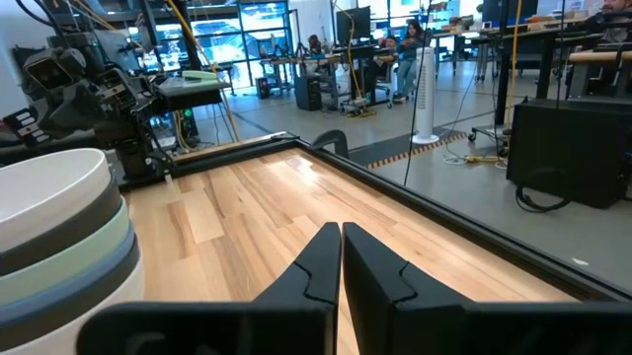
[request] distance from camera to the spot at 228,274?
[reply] 37.4 cm
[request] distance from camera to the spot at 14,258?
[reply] 19.6 cm
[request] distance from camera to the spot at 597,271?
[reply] 133.4 cm
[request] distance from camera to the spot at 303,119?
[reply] 465.6 cm
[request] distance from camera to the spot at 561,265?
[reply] 31.6 cm
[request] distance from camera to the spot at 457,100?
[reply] 419.5 cm
